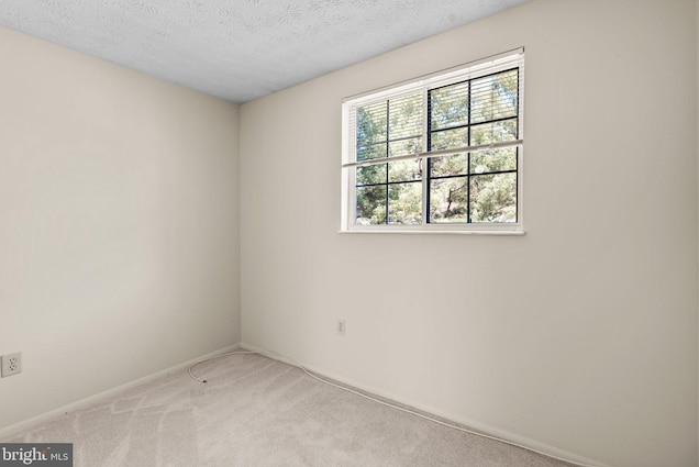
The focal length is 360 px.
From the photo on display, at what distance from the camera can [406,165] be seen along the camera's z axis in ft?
7.91

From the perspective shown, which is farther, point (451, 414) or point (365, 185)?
point (365, 185)

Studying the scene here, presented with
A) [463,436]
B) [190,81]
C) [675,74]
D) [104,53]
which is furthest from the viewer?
[190,81]

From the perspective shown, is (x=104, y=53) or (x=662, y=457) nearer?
(x=662, y=457)

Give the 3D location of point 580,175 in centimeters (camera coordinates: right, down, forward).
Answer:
(111, -28, 172)

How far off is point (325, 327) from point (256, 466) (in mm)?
1116

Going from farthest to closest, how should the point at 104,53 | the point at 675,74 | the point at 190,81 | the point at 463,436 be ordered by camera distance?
the point at 190,81 > the point at 104,53 > the point at 463,436 > the point at 675,74

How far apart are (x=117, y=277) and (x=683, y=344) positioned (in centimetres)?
318

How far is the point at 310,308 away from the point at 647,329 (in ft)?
6.71

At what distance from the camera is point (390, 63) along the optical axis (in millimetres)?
2364

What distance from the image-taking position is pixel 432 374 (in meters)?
2.21

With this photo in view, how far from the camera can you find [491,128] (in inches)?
81.2

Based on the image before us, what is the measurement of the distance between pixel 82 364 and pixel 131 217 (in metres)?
1.01

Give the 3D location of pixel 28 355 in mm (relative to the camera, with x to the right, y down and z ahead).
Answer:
(-1877, 713, 2088)

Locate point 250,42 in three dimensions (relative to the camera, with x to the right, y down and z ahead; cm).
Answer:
(-61, -117, 219)

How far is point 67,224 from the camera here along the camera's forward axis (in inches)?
88.1

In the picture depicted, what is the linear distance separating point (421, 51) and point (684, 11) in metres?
1.21

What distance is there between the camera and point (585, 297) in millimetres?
1717

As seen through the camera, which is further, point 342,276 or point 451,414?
point 342,276

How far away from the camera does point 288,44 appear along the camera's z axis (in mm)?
2222

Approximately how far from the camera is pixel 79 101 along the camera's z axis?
2.30m

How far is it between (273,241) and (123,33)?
1.71 metres

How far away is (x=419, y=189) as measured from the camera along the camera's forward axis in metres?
2.36
